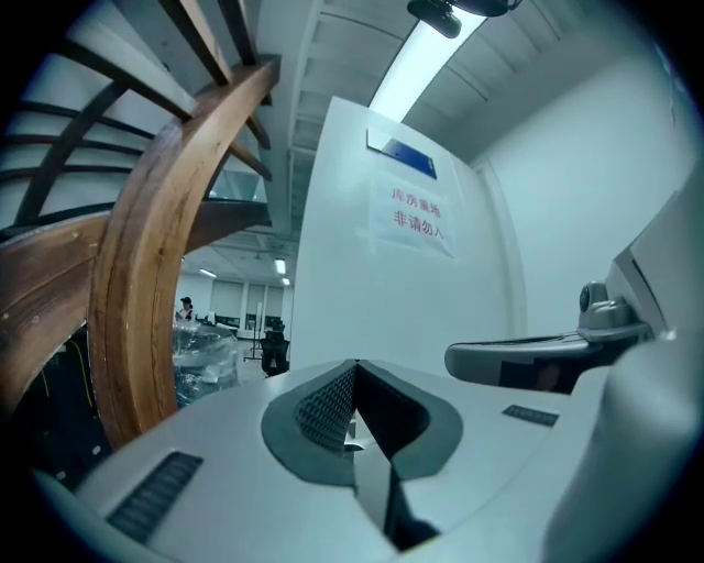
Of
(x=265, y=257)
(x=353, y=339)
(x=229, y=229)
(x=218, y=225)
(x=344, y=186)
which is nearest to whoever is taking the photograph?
(x=353, y=339)

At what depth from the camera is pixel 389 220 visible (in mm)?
385

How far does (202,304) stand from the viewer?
9.583 ft

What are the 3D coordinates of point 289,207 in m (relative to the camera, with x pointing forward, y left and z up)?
(1.578, 0.670, 0.762)

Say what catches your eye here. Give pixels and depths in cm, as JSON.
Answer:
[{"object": "door", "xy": [385, 308], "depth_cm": 34.4}]

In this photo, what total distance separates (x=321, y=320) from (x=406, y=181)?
44.1cm

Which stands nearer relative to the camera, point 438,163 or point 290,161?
point 438,163

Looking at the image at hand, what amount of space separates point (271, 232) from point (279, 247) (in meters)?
0.610

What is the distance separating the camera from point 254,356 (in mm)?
3366

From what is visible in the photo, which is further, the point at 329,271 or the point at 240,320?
the point at 240,320

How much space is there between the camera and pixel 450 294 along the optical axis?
1.386ft

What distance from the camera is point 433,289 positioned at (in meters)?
0.401

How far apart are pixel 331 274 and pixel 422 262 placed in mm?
236

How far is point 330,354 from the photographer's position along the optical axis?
0.948 ft

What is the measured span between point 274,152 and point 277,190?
42.2cm

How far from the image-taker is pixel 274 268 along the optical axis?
305.9cm

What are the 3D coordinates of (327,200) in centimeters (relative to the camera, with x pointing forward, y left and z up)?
(33.4, 5.9, 17.2)

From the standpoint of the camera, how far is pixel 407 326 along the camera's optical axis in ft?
1.170
